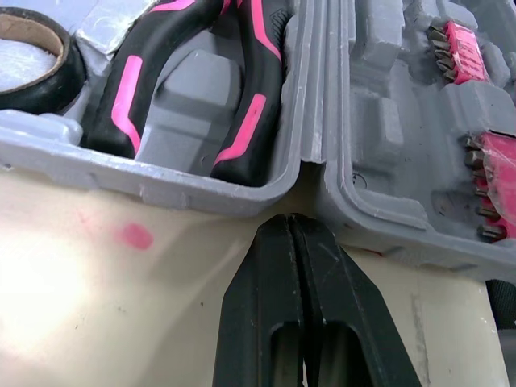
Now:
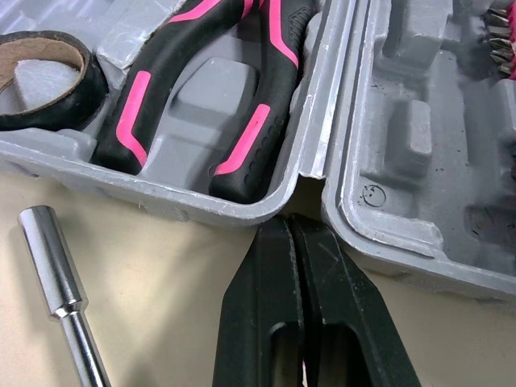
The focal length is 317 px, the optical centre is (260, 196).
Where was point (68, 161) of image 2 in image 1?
[63, 145]
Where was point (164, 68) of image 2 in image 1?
[154, 54]
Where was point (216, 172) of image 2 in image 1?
[219, 158]
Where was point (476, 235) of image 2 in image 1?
[443, 214]
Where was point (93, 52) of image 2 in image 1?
[72, 35]
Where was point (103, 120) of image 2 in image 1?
[84, 108]
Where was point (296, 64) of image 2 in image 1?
[280, 60]
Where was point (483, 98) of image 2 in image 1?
[434, 99]
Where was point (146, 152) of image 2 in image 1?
[140, 140]
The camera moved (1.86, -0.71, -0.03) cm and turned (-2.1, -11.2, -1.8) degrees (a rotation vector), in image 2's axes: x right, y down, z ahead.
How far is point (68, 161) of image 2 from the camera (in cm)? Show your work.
In image 1: (63, 145)
Lens distortion: small
With the camera's turn undone = (63, 145) rotated by (2.1, 11.2, 1.8) degrees = (141, 134)
Disparity in x = 141 - 68 = 73 px
Pixels from centre = 141 - 260 = -119 px
Depth = (focal length * move right - pixels from centre * move ahead) / disparity = (317 * 1.86 - (-119) * (-0.03)) / 73 = (589.62 - 3.57) / 73 = 586.05 / 73 = 8.0 cm
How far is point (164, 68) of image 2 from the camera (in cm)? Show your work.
In image 1: (154, 54)
Lens distortion: small
With the camera's turn undone = (154, 54) rotated by (2.1, 11.2, 1.8) degrees = (223, 44)
Disparity in x = 223 - 164 = 59 px
Pixels from centre = 223 - 260 = -37 px
Depth = (focal length * move right - pixels from centre * move ahead) / disparity = (317 * 1.86 - (-37) * (-0.03)) / 59 = (589.62 - 1.11) / 59 = 588.51 / 59 = 10.0 cm
